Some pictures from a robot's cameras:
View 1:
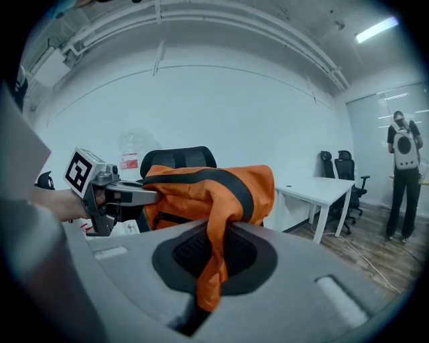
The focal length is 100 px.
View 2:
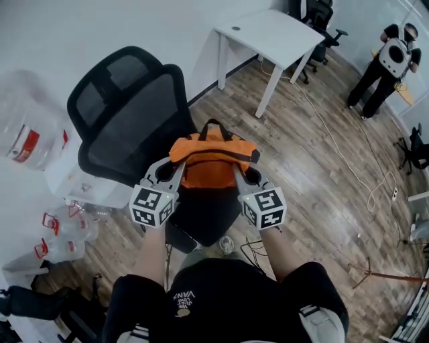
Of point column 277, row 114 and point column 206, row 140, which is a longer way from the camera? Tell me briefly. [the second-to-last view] I'd go with point column 277, row 114.
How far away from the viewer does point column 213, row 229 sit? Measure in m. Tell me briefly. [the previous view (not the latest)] Around 0.087m.
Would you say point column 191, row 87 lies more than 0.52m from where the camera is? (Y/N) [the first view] Y
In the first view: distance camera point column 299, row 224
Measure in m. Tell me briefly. Point column 299, row 224 sits about 1.245m away.
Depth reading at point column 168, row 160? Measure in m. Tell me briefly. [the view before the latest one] That's 0.502m.
